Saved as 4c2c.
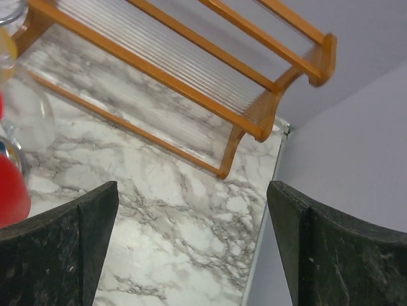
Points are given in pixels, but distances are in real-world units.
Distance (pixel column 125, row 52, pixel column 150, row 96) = 177 millimeters
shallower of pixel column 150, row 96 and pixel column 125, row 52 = pixel column 125, row 52
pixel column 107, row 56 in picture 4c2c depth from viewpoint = 567 millimeters
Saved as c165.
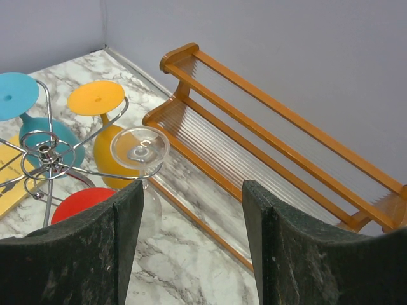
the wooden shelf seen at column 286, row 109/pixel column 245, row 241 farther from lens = pixel column 245, row 241
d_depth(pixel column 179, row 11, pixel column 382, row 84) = 215 millimeters
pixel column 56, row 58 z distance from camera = 871 millimeters
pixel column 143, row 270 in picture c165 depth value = 528 millimeters
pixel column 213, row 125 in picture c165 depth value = 636 millimeters
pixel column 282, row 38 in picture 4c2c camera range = 430 millimeters
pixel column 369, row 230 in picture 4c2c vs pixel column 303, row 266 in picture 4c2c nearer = pixel column 369, row 230 in picture 4c2c
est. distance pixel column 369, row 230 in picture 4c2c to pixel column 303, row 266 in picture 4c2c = 34 millimeters
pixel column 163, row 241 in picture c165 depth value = 573 millimeters
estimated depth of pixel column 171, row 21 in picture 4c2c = 464 millimeters
